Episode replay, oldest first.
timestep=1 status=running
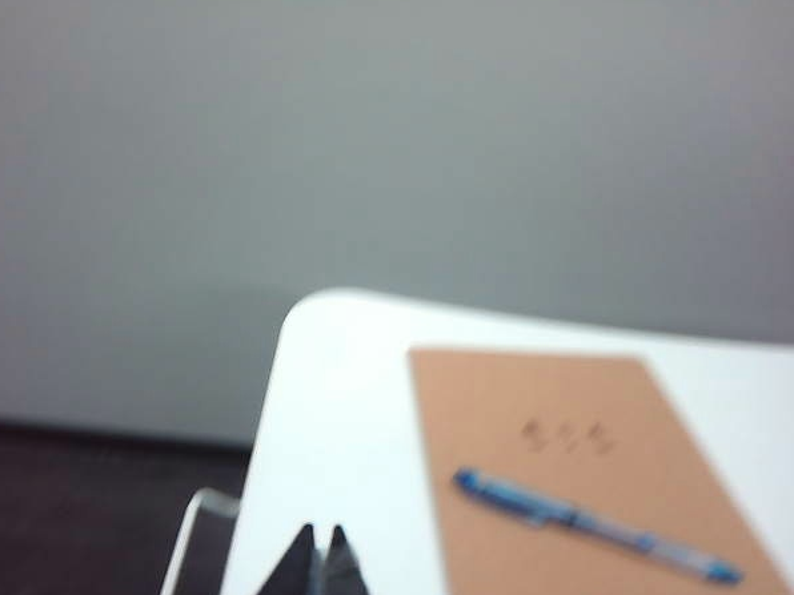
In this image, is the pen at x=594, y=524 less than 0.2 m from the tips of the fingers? No
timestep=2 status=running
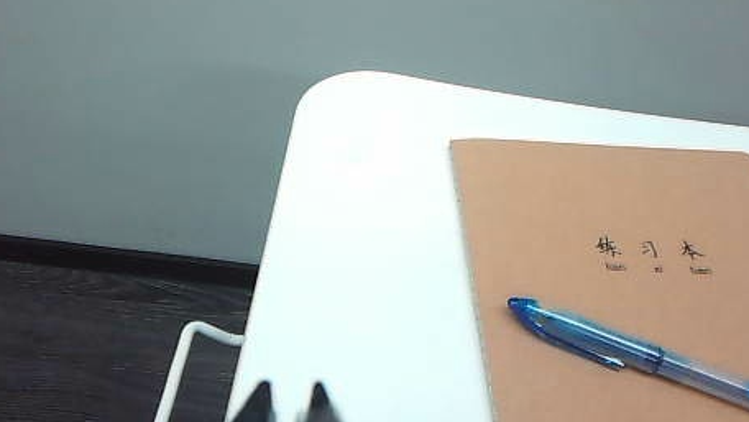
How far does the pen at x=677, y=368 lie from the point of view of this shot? 0.315 m, roughly.
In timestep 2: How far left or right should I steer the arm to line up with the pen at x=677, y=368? Probably 0.140 m right.
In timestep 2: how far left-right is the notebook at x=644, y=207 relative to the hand That's 0.158 m right.
